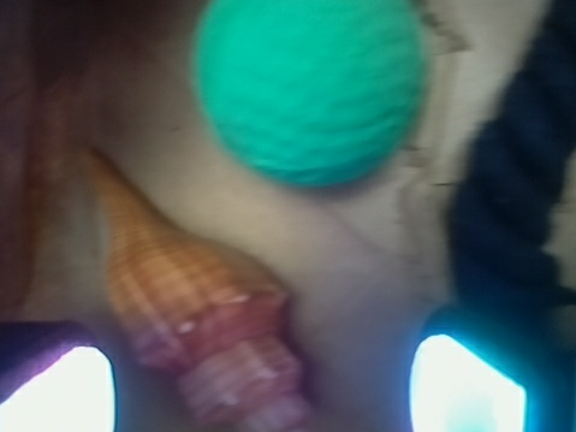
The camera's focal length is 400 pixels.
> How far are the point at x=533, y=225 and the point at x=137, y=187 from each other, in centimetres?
8.6 cm
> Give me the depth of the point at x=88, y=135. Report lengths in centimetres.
9.9 cm
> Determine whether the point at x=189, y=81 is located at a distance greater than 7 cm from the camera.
Yep
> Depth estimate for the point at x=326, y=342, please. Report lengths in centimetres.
9.1 cm
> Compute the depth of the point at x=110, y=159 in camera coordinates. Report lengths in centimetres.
9.9 cm
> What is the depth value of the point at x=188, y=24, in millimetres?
92 mm
